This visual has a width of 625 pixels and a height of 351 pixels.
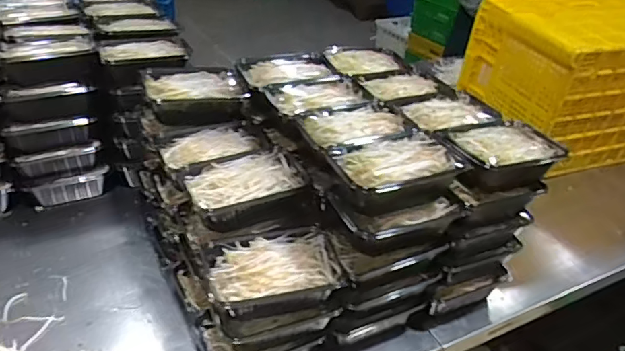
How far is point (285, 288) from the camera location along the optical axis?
69.0 centimetres

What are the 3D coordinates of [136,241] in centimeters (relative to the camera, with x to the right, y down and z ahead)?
(-35.5, 13.2, 104.4)

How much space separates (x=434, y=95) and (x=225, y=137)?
379mm

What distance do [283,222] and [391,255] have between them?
0.178 m

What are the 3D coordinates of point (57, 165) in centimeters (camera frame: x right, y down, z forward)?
(-52.5, -2.0, 106.5)

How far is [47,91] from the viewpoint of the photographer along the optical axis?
39.36 inches

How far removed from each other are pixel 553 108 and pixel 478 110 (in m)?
0.400

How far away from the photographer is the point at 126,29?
1.132 meters

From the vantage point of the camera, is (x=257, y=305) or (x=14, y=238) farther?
(x=14, y=238)

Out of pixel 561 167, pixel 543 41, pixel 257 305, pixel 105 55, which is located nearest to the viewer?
pixel 257 305

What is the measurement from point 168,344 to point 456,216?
19.42 inches

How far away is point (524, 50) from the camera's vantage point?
46.51 inches

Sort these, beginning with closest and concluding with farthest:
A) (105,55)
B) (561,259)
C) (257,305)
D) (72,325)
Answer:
(257,305) < (72,325) < (105,55) < (561,259)

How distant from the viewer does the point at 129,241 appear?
1041mm

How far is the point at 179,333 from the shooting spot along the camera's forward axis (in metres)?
0.843

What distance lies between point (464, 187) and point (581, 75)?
0.527 m

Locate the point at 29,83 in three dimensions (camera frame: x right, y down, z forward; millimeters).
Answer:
(-539, -175, 984)

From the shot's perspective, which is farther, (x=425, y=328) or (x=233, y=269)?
(x=425, y=328)

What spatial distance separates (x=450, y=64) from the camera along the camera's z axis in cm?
190.7

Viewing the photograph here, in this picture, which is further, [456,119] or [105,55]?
[105,55]

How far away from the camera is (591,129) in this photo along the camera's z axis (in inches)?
50.39

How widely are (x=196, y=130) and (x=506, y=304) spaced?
651 mm

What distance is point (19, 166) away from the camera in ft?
3.407
